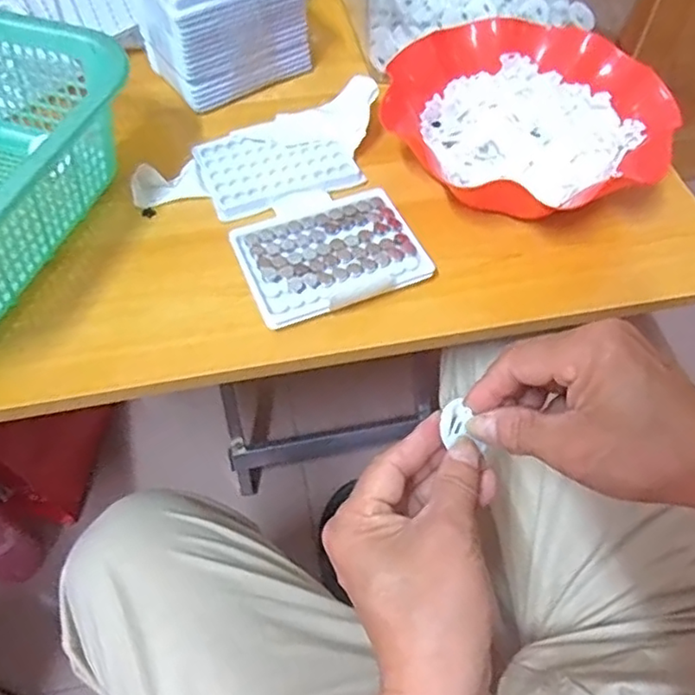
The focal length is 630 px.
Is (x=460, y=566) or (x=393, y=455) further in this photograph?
(x=393, y=455)

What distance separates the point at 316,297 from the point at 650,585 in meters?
0.298

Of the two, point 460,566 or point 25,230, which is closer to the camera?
point 460,566

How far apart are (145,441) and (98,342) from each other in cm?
53.5

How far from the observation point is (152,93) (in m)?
0.610

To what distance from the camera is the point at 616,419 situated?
28.3 cm

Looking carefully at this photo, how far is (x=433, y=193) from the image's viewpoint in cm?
53.3

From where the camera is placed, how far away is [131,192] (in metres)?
0.529

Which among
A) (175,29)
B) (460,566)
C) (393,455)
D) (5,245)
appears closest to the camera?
(460,566)

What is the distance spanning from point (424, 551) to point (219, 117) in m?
0.459

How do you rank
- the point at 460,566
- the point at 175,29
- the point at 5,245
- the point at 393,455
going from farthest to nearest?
the point at 175,29, the point at 5,245, the point at 393,455, the point at 460,566

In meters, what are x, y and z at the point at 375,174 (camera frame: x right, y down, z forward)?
(0.024, -0.148, 0.543)

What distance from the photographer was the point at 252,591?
0.427 metres

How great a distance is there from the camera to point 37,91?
0.531 metres

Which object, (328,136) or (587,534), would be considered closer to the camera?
(587,534)

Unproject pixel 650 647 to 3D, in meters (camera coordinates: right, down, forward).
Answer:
(0.184, 0.182, 0.385)

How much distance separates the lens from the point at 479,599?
277mm

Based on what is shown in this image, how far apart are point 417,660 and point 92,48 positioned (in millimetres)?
472

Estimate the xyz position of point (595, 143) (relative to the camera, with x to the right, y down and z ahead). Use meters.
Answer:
(0.201, -0.165, 0.515)

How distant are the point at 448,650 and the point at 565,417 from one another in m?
0.118

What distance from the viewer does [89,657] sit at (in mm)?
428

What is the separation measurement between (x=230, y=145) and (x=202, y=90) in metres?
0.072

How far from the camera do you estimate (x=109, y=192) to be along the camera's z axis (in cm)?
53.2
